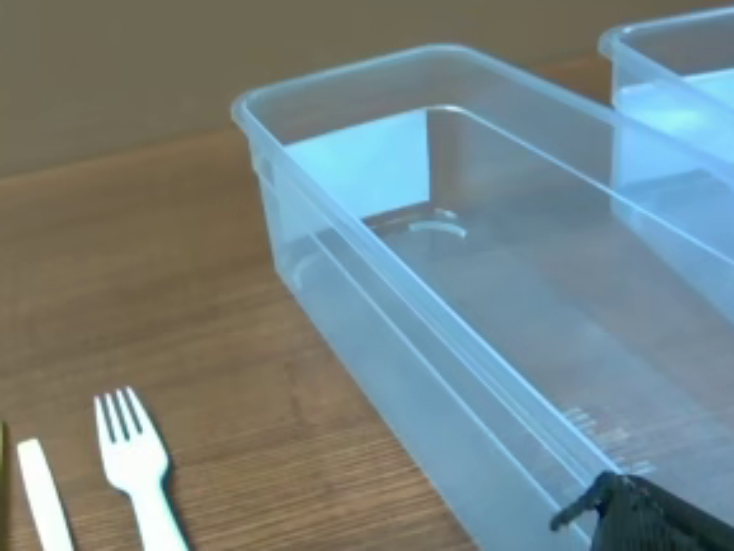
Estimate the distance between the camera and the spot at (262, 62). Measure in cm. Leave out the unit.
60.3
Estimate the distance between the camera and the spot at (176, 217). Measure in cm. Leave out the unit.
51.7
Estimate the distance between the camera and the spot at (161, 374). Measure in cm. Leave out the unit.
38.8
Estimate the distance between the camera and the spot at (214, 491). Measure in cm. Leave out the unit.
32.8
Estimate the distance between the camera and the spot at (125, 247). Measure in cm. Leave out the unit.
48.7
